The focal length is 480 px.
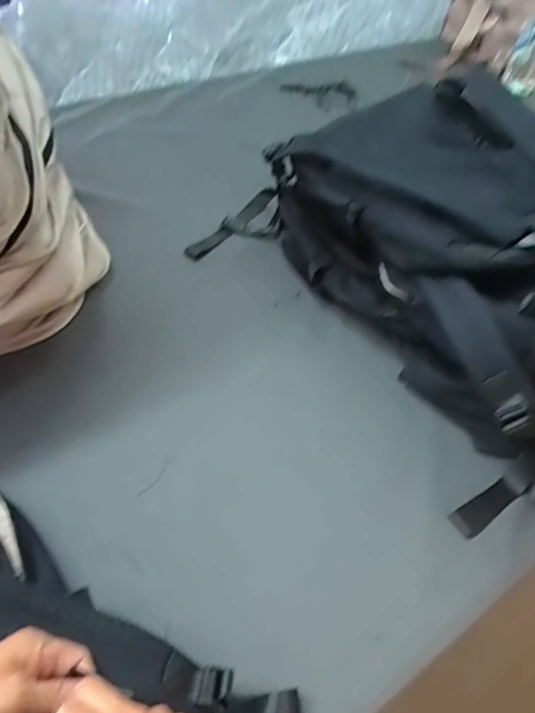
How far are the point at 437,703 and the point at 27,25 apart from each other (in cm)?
214.8

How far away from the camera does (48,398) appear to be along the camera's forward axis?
655 mm

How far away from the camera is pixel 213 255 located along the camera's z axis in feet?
2.599

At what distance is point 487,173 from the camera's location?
69.4 cm

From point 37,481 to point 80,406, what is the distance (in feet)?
0.355

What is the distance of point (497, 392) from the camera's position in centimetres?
46.1

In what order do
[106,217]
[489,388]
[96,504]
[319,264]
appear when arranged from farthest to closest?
[106,217] → [319,264] → [96,504] → [489,388]

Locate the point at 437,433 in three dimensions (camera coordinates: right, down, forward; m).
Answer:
(0.214, 0.096, 0.607)

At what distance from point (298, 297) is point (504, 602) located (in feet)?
3.054

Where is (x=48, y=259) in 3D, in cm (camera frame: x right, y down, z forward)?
(-25.4, -11.3, 56.6)

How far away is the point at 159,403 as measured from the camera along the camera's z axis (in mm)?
638

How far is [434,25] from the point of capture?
1520 mm

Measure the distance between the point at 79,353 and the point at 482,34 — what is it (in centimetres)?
148.7

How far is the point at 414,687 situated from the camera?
108.6cm

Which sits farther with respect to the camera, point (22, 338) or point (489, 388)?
point (22, 338)

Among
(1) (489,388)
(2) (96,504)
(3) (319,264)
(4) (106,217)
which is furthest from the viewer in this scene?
(4) (106,217)

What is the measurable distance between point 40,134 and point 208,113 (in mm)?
639

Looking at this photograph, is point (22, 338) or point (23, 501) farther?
point (22, 338)

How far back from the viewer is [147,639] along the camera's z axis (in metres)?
0.405

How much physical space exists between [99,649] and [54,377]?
38.4cm

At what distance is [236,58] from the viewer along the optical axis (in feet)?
5.345

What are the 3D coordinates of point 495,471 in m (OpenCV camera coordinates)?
(0.267, 0.135, 0.563)

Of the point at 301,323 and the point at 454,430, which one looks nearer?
the point at 454,430
